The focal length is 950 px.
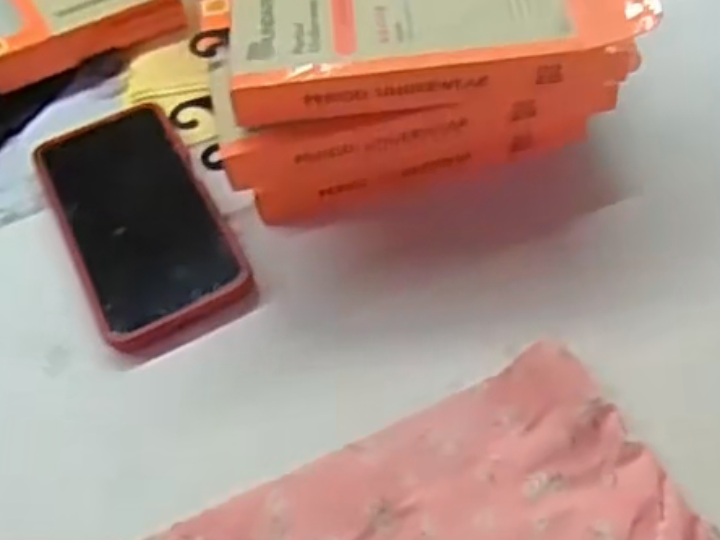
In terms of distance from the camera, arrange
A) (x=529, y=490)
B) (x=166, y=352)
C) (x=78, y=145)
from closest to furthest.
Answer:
(x=529, y=490) < (x=166, y=352) < (x=78, y=145)

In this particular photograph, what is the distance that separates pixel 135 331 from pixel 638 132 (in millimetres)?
302

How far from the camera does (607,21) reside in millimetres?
449

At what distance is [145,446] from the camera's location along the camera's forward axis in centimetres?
47.9

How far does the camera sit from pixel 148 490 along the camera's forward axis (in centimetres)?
47.0

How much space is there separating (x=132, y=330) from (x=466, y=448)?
182 millimetres

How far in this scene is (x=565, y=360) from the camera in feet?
1.45

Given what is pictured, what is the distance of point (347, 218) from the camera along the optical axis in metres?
0.53

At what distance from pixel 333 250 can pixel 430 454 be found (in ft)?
0.45

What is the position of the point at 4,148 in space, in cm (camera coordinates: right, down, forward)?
(-21.9, -7.7, 62.2)

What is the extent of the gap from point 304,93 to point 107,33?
0.24 meters

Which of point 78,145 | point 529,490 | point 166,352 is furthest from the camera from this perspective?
point 78,145

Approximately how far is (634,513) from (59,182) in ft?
1.20

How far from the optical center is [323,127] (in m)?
0.47

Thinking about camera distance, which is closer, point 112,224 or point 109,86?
point 112,224

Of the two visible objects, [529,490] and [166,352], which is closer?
[529,490]

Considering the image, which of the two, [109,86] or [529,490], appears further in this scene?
[109,86]

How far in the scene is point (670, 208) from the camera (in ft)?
1.69

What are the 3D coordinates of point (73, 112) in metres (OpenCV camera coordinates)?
(-0.183, -0.103, 0.637)

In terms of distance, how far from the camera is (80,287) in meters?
0.52

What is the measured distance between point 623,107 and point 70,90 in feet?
1.19

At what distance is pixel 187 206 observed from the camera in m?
0.55

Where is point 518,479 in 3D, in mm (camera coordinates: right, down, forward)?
(71, 93, 424)
